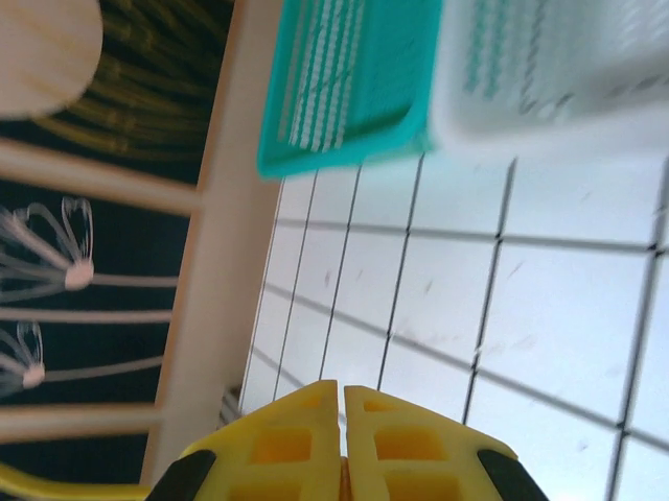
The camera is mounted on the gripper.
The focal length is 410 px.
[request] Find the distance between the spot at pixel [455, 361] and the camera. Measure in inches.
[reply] 12.8 in from the camera.
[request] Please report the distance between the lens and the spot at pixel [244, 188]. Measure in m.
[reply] Its depth is about 0.691 m.
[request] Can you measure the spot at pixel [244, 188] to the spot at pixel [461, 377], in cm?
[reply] Looks like 49.3 cm.
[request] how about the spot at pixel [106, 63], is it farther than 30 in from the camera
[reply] no
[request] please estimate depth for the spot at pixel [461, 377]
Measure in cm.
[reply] Looks like 31.8 cm.
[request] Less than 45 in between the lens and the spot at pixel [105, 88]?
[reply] yes
